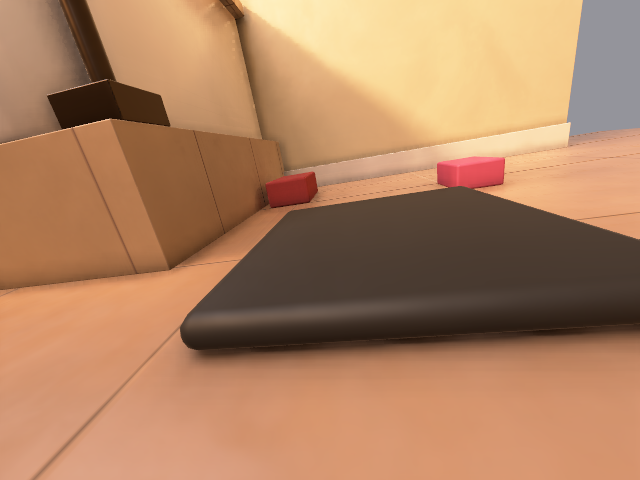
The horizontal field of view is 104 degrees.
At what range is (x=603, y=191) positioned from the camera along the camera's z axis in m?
0.400

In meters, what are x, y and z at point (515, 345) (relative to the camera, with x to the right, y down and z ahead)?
(0.120, 0.065, 0.153)

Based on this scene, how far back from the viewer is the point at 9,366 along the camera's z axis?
222 mm

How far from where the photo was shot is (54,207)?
376mm

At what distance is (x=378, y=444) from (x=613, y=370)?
0.421 feet

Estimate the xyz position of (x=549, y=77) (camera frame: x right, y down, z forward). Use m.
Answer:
(0.850, -0.602, 0.924)

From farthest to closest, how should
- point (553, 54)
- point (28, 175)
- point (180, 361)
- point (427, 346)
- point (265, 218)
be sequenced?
1. point (553, 54)
2. point (265, 218)
3. point (28, 175)
4. point (180, 361)
5. point (427, 346)

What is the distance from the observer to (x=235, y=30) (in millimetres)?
957

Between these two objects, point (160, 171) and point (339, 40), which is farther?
point (339, 40)

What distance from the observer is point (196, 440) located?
0.430ft

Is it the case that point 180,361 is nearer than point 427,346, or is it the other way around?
point 427,346

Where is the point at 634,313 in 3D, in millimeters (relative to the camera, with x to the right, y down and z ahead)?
(177, 41, 140)

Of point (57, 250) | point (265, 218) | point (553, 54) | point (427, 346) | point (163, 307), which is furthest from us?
point (553, 54)

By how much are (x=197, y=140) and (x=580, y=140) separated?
1564mm

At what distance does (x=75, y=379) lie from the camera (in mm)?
191

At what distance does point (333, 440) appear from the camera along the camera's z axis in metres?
0.120

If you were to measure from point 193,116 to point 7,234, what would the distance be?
1.363 ft

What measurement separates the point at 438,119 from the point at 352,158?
1.215 feet

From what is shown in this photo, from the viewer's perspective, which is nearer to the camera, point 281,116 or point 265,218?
point 265,218

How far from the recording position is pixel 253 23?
96.5cm

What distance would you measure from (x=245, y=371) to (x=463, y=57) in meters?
1.232

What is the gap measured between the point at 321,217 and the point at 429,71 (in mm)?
916

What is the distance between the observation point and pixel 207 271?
361 millimetres
